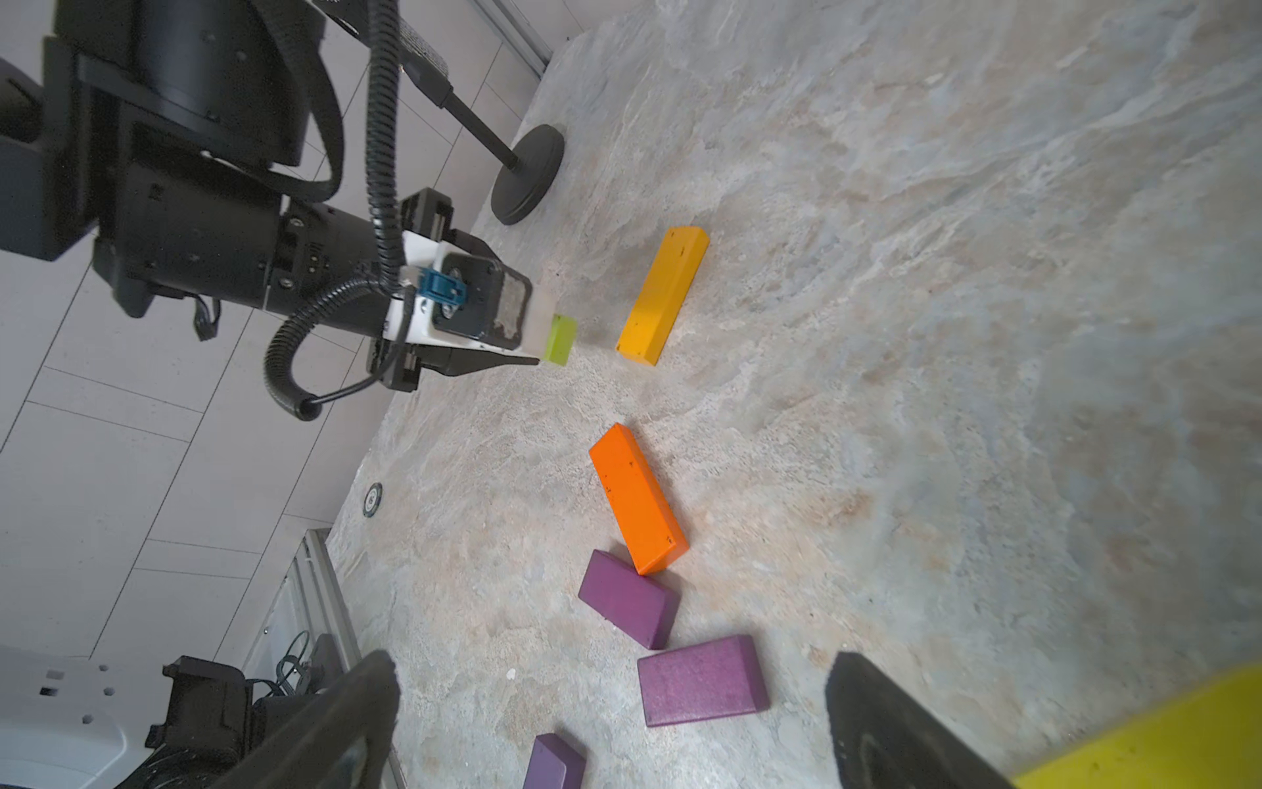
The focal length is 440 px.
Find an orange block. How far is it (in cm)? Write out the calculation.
Position in the image: (641, 511)
Edge pixels: (602, 436), (666, 565)
Apparent size = sqrt((666 - 602)**2 + (565 - 436)**2) = 144 px
Real size ~ 9.0 cm
Depth = focal length * real size / apparent size = 440 * 9.0 / 144 = 27.5 cm
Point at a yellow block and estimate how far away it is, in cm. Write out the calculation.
Position in the image: (685, 242)
Edge pixels: (633, 359), (692, 226)
Apparent size = sqrt((692 - 633)**2 + (359 - 226)**2) = 145 px
Real size ~ 9.6 cm
Depth = focal length * real size / apparent size = 440 * 9.6 / 145 = 29.1 cm
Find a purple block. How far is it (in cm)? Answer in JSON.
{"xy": [699, 683], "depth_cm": 21.0}
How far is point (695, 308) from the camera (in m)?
0.30
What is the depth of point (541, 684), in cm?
28.9
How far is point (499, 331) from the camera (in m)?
0.19
